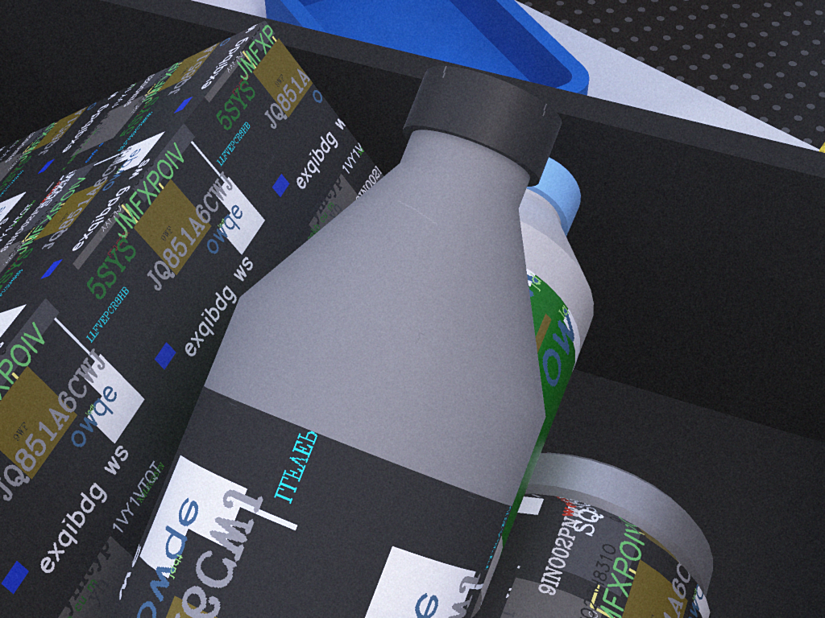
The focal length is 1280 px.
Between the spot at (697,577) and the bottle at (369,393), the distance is 16.6 centimetres.
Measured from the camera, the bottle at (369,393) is 22.5 centimetres away.
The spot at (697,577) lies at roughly 35.4 centimetres from the camera.
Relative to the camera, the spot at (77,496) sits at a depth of 29.7 centimetres.
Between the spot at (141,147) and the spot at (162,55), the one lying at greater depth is the spot at (162,55).
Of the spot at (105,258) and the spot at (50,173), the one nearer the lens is the spot at (105,258).
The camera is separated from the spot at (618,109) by 39.3 centimetres.
